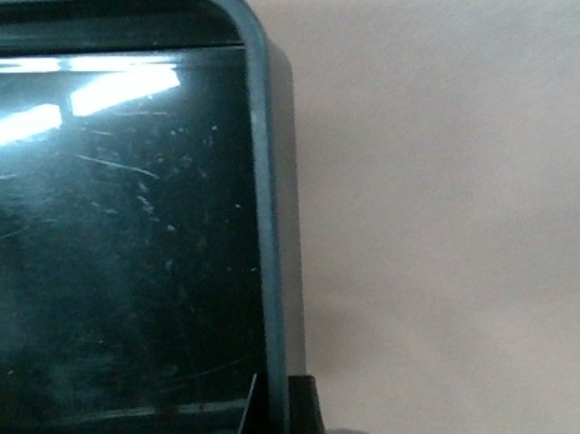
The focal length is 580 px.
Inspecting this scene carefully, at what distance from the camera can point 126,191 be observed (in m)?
0.202

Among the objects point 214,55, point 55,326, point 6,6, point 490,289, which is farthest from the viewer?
point 490,289

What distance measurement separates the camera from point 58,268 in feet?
0.693

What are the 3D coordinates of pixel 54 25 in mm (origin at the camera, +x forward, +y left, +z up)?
(148, 60, 49)

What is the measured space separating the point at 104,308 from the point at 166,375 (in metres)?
0.033

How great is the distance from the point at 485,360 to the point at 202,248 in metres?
0.132

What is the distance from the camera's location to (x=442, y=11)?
21.0 centimetres

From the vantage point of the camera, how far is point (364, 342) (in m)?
0.248

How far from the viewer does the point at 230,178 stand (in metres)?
0.201

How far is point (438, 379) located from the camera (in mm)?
250

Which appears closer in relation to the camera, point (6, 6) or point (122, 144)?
point (6, 6)

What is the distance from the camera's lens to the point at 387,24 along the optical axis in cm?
21.3

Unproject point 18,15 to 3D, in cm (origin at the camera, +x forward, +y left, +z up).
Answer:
(13.1, 6.1, 4.6)

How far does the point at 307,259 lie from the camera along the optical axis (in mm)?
237

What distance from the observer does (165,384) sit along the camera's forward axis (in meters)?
0.217

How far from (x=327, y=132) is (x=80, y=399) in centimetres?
13.7

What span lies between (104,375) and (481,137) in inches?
6.68

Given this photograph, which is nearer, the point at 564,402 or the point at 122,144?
the point at 122,144

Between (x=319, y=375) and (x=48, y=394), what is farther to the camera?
(x=319, y=375)

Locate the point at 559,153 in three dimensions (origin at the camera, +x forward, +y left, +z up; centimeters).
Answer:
(22.0, -10.7, 2.5)

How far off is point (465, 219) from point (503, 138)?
3.6 cm

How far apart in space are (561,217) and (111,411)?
0.627ft

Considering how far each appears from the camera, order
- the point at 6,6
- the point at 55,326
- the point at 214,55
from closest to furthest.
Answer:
the point at 6,6
the point at 214,55
the point at 55,326
